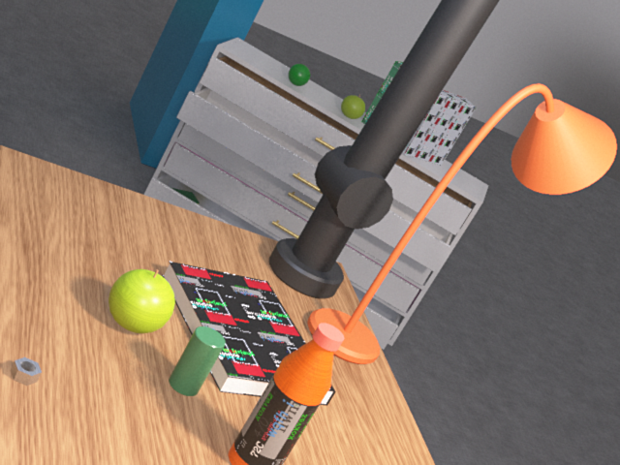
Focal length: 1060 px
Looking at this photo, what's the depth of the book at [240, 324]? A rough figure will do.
4 ft
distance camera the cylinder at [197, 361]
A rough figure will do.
4 ft
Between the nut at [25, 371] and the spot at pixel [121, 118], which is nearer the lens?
the nut at [25, 371]
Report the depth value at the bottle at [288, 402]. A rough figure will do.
4 ft
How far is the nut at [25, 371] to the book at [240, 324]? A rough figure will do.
1 ft
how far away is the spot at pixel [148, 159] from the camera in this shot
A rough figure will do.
12 ft
